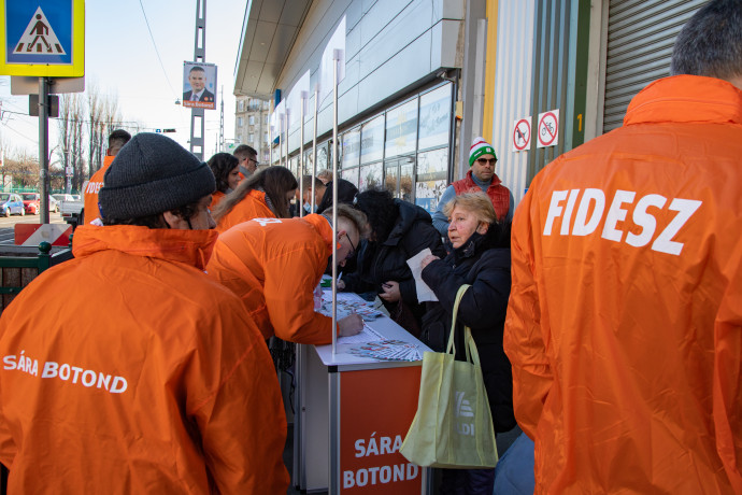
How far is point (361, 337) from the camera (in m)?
2.787
